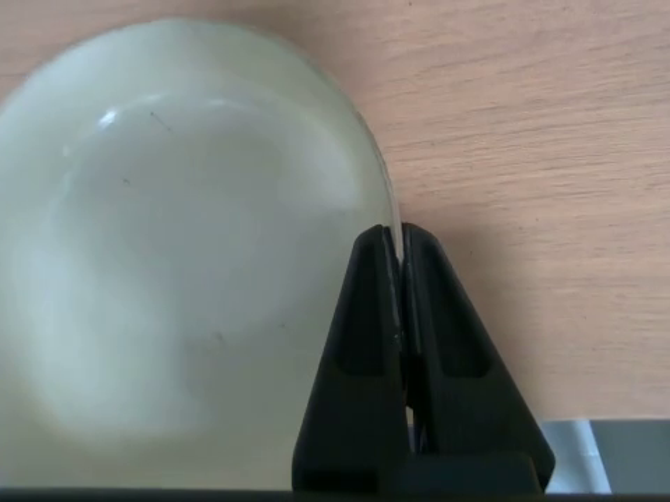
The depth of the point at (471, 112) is 179 mm.
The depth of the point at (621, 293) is 164 mm.
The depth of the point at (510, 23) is 174 mm.
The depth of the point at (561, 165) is 170 mm.
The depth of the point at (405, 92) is 186 mm.
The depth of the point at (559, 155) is 170 mm.
